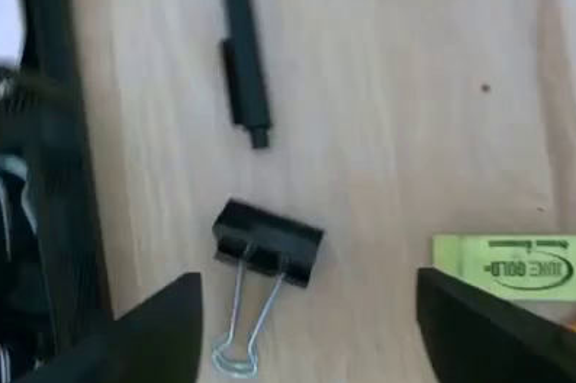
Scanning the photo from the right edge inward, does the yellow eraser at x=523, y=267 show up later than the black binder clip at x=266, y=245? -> No
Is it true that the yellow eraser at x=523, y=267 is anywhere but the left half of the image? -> Yes
